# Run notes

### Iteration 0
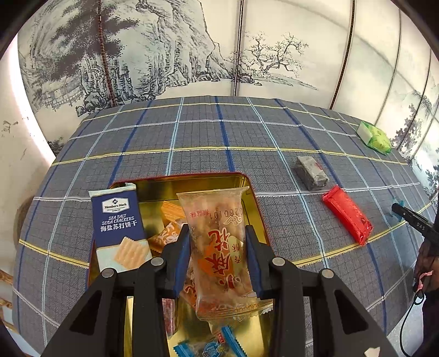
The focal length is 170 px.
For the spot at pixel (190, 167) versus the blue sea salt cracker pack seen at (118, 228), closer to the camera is the blue sea salt cracker pack seen at (118, 228).
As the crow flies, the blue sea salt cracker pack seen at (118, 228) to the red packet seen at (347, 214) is 31.1 centimetres.
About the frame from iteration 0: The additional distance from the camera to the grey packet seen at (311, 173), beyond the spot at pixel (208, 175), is 4.5 centimetres.

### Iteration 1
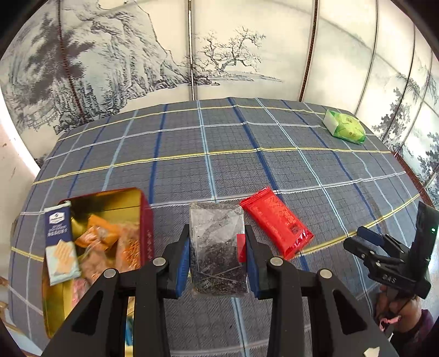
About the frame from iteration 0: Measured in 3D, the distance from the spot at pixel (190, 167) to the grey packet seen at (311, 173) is 19.9 centimetres.

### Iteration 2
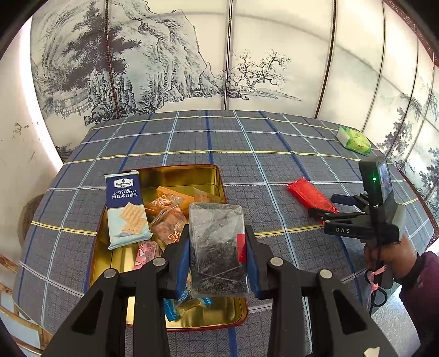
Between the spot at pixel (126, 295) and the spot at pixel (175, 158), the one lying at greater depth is the spot at pixel (175, 158).
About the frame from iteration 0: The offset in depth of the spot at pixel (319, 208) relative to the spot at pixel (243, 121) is -14.9 centimetres.
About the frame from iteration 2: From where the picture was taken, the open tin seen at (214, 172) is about 28.0 centimetres away.

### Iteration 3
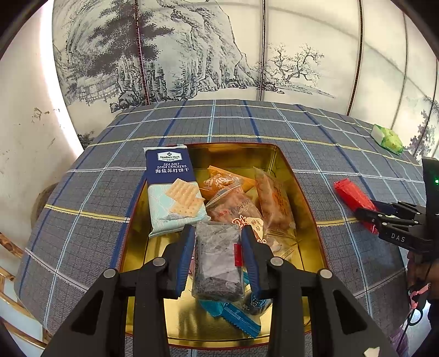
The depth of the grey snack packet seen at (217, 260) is 11.2 centimetres.
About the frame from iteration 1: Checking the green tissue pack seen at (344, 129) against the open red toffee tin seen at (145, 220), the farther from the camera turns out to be the green tissue pack.

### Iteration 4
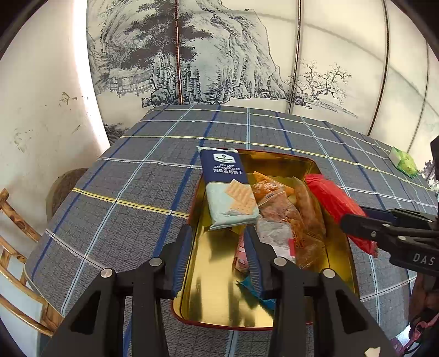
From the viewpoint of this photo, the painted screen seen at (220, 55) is 52.8 centimetres away.
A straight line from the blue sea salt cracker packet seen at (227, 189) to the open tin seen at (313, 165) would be 15.9 centimetres long.
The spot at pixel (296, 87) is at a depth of 59.0 centimetres.
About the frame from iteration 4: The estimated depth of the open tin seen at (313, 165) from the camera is 24.4 centimetres.
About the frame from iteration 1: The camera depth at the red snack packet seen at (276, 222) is 22.4 centimetres.

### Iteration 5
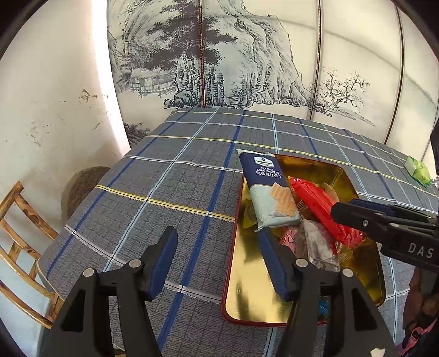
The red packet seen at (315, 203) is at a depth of 16.2 centimetres.
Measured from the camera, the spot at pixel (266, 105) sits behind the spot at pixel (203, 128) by 20.8 centimetres.
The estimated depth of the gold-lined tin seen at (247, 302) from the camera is 14.5 centimetres.
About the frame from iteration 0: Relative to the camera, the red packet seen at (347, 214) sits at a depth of 21.0 centimetres.
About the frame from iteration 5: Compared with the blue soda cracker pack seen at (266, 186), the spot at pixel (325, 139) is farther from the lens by 24.1 centimetres.
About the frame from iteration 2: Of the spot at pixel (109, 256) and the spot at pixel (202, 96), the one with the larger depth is the spot at pixel (202, 96).
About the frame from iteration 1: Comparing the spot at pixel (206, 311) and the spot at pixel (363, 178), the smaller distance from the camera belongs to the spot at pixel (206, 311).
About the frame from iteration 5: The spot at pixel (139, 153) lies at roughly 36.6 centimetres from the camera.
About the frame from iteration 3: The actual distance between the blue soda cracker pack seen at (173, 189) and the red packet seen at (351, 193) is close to 25.6 centimetres.
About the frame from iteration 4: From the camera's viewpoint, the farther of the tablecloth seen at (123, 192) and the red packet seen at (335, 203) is the tablecloth.
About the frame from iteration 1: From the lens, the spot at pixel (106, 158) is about 32.5 centimetres away.
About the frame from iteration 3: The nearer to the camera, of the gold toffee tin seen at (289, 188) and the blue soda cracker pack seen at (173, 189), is the blue soda cracker pack.
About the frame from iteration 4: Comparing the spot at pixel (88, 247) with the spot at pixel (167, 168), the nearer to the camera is the spot at pixel (88, 247).
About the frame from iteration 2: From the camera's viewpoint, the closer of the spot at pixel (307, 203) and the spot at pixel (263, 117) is the spot at pixel (307, 203).
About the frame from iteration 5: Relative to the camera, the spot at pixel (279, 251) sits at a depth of 8.6 centimetres.
